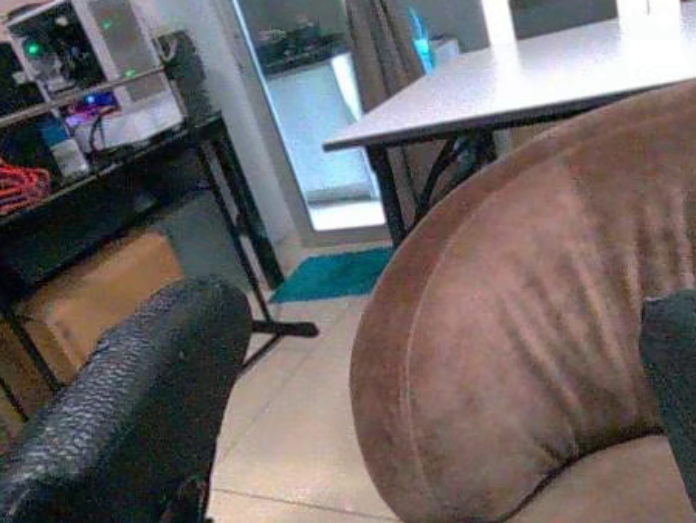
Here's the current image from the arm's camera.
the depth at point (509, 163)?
approx. 74.9 centimeters
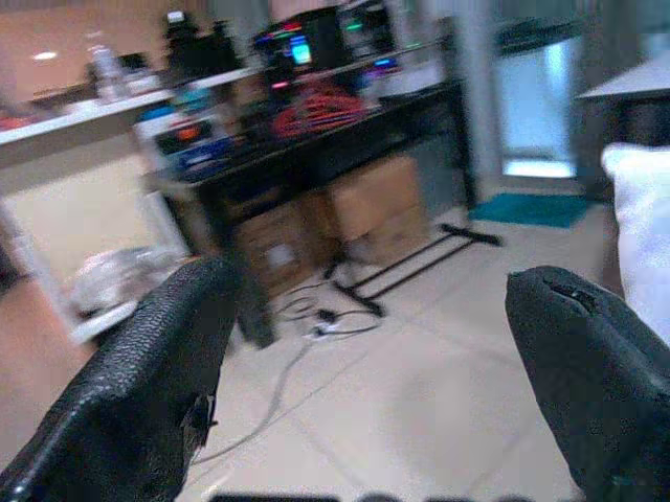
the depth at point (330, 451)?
approx. 109.1 centimeters
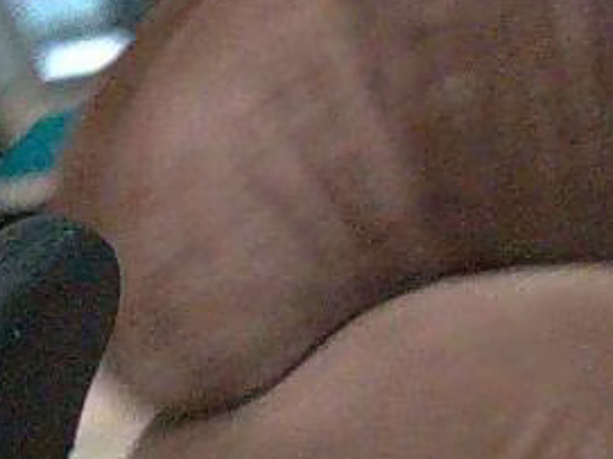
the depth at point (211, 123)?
approx. 75.7 centimeters
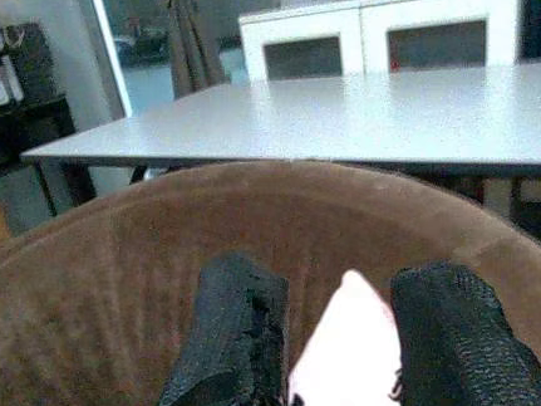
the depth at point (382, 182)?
approx. 56.0 centimeters
